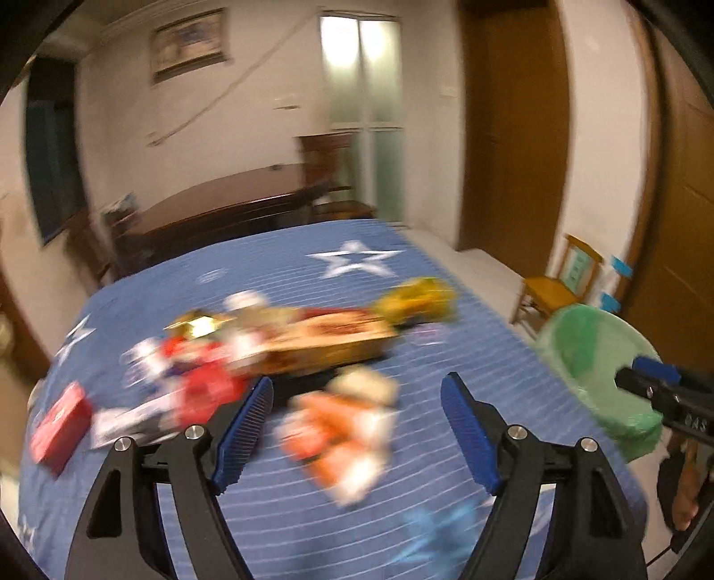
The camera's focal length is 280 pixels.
Find the distance between the spot at (x=182, y=443) and the camera. Roughly is fine. Answer in a sentence.
=> The spot at (x=182, y=443) sits 0.06 meters from the camera.
For this photo, is the spot at (x=487, y=126) or the spot at (x=130, y=349) closer to the camera? Answer in a sentence.
=> Between the spot at (x=487, y=126) and the spot at (x=130, y=349), the one closer to the camera is the spot at (x=130, y=349).
Please compare the spot at (x=463, y=408) and the spot at (x=526, y=165) and say which is nearer to the camera. Answer in a sentence.
=> Depth-wise, of the spot at (x=463, y=408) and the spot at (x=526, y=165), the nearer is the spot at (x=463, y=408).
I'm checking: the spot at (x=422, y=389) further than 0.57 meters from the camera? Yes or no?
=> no
How far is the spot at (x=182, y=443) from the spot at (x=487, y=126)? Roughly is fine. Answer in a sentence.
=> The spot at (x=182, y=443) and the spot at (x=487, y=126) sit about 2.14 meters from each other.
Straight-line distance, the spot at (x=422, y=389) to the spot at (x=463, y=408)? Roughly is fine. Answer in a sentence.
=> Between the spot at (x=422, y=389) and the spot at (x=463, y=408), the distance is 0.17 meters.
Give the depth of the spot at (x=339, y=389) relative to the camera. Roughly is fine. Answer in a sentence.
=> The spot at (x=339, y=389) lies at roughly 0.22 meters from the camera.
